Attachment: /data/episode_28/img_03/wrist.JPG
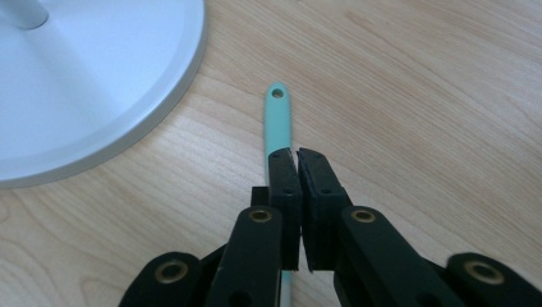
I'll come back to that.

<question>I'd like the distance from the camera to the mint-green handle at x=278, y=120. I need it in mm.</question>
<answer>159</answer>
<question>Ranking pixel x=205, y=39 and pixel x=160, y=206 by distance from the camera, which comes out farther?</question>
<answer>pixel x=205, y=39</answer>
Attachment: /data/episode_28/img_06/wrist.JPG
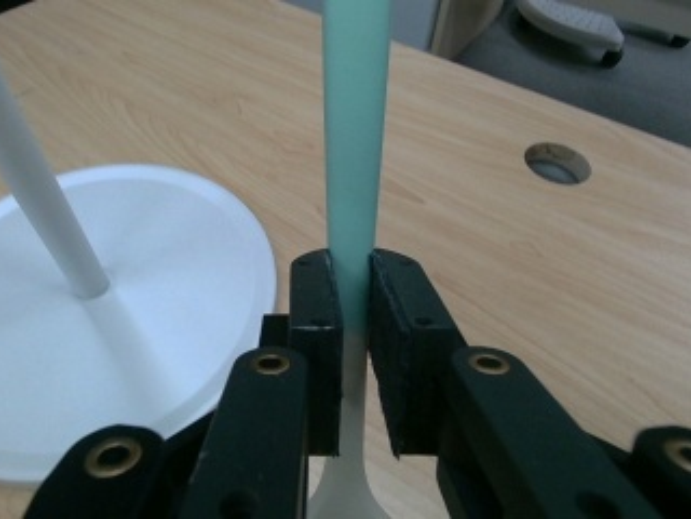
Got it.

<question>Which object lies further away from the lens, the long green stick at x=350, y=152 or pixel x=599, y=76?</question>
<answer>pixel x=599, y=76</answer>
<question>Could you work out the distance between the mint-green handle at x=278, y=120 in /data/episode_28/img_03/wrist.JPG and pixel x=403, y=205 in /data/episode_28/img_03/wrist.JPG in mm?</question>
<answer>83</answer>
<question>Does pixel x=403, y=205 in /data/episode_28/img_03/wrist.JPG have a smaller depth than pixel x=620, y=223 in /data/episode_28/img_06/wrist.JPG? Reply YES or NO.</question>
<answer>YES</answer>
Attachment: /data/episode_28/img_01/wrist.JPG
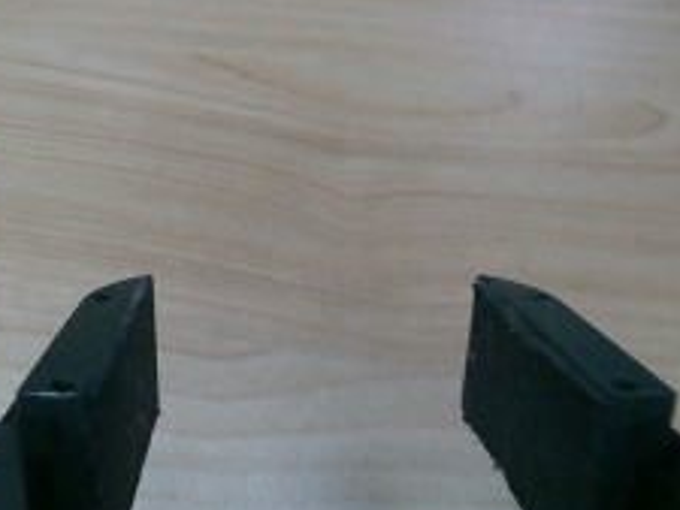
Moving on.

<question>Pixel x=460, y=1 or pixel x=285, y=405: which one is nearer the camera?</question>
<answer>pixel x=285, y=405</answer>
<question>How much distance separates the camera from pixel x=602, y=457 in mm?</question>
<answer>74</answer>
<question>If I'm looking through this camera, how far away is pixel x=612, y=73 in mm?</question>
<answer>225</answer>
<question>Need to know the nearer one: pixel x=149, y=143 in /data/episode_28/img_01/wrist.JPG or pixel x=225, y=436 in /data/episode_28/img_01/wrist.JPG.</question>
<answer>pixel x=225, y=436 in /data/episode_28/img_01/wrist.JPG</answer>
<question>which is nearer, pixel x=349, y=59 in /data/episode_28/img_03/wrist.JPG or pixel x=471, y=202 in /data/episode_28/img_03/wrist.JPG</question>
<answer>pixel x=471, y=202 in /data/episode_28/img_03/wrist.JPG</answer>
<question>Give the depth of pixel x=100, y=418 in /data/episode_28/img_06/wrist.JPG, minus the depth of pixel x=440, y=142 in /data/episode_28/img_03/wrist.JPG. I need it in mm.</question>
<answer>50</answer>
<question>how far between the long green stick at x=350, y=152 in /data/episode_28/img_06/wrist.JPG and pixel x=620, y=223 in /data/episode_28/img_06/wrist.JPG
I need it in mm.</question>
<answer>320</answer>
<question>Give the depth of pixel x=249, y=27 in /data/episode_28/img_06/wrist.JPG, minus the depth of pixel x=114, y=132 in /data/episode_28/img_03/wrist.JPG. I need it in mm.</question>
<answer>327</answer>
